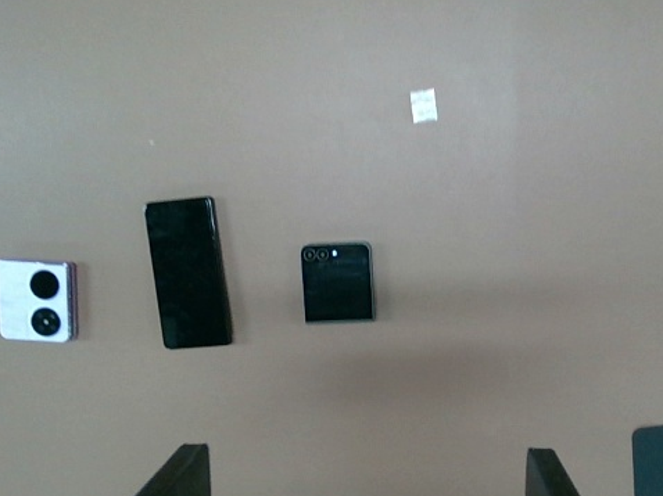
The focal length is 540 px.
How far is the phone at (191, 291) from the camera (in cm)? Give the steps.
Actual size ≈ 15.3 cm
Opposite edges: (178, 200), (199, 345)
Size in pixels = √((199 − 178)² + (345 − 200)²) = 147 px
Distance from the camera = focal length × actual size ÷ size in pixels = 540 × 15.3 ÷ 147 = 56.2 cm
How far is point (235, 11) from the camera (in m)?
0.525
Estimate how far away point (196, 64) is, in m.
0.534
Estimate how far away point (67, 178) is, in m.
0.555
